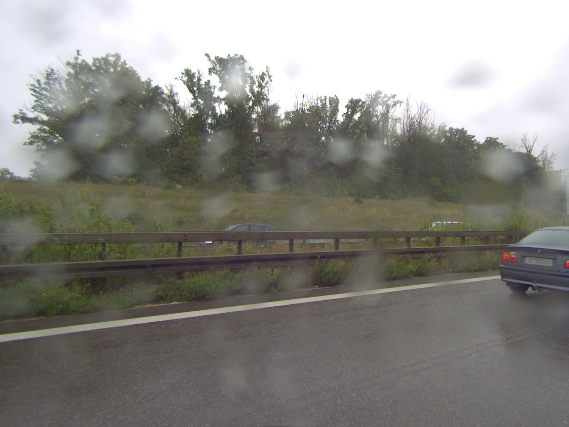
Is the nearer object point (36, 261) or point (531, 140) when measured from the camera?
point (36, 261)

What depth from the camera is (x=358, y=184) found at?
65876 mm

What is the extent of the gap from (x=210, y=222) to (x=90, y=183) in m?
12.8

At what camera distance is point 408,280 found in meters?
9.10

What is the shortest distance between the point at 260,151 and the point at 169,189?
31.4 meters

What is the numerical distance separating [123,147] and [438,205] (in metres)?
49.5

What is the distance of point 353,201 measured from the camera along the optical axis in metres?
48.6

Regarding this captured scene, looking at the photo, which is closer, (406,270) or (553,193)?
(406,270)

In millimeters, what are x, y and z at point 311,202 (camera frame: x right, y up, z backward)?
(3355, 1285, -43788)

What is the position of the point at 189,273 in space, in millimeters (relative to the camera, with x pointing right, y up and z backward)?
(-1899, -1147, -6959)

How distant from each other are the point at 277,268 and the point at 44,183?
32.9 meters

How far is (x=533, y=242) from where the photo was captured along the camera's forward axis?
6.26 metres

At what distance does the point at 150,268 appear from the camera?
251 inches

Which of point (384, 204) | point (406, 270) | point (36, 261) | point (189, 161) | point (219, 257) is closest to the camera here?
point (36, 261)

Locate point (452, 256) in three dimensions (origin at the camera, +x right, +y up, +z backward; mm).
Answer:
(5213, -1273, -10920)

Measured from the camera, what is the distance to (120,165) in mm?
47632

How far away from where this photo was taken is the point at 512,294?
6.37 meters

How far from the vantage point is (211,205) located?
35500 millimetres

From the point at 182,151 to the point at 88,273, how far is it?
43069 mm

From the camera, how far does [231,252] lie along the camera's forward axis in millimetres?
7087

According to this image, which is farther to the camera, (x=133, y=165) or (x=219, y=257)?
(x=133, y=165)

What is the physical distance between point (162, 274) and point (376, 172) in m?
65.3

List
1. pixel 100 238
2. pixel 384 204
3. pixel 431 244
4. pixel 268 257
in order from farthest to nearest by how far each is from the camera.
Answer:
pixel 384 204
pixel 431 244
pixel 268 257
pixel 100 238
